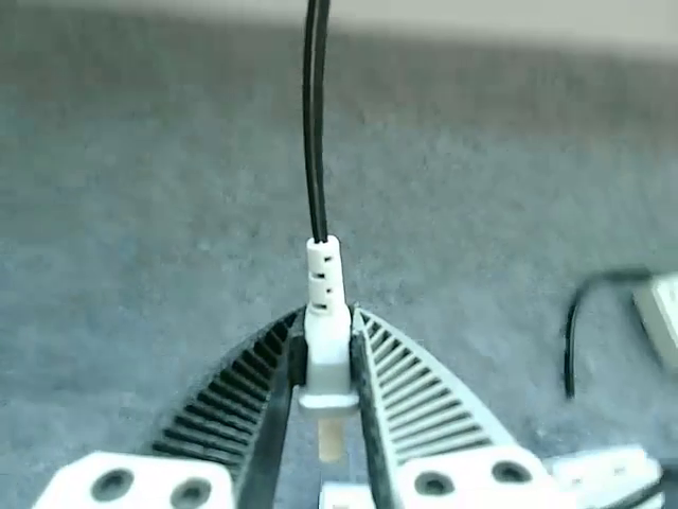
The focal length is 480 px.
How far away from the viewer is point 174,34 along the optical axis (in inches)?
14.81

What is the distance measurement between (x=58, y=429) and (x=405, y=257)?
0.669 ft

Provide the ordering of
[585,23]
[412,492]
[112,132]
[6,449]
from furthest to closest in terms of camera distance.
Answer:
[585,23]
[112,132]
[6,449]
[412,492]

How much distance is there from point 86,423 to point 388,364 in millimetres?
197

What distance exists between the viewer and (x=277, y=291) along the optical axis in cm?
27.5

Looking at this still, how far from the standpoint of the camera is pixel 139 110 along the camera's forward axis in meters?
0.336

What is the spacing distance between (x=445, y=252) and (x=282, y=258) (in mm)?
100

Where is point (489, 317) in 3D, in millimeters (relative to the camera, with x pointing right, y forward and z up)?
(87, 276, -36)

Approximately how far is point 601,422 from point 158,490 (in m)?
0.251

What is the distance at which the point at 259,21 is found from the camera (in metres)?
0.388

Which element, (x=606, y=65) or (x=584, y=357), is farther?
(x=606, y=65)

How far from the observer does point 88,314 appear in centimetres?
26.0

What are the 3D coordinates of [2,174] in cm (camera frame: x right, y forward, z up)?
(-21.2, 30.2, 5.1)

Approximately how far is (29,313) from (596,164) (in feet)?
1.210

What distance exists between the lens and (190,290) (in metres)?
0.272

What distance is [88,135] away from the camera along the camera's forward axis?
322mm

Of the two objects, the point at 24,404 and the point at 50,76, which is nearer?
the point at 24,404

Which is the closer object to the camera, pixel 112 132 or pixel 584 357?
pixel 584 357

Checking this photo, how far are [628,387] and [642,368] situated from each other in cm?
1.6

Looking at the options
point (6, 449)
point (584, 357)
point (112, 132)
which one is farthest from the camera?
point (112, 132)

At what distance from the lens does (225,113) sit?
33.9 cm

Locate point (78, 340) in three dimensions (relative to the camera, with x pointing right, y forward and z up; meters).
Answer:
(-0.137, 0.254, -0.045)

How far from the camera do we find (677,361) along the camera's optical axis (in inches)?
10.31
